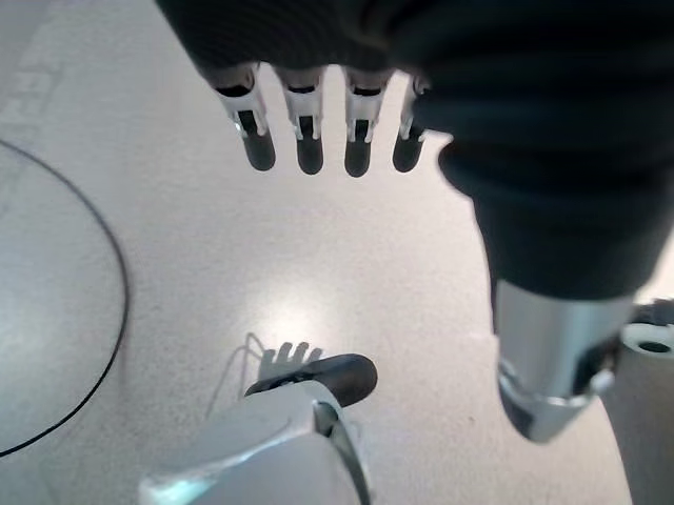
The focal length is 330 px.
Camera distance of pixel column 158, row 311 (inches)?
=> about 19.7 in
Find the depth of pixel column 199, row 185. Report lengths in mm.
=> about 591 mm
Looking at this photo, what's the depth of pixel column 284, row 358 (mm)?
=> about 499 mm
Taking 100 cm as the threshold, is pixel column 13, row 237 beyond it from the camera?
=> no
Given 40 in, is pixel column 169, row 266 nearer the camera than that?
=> yes
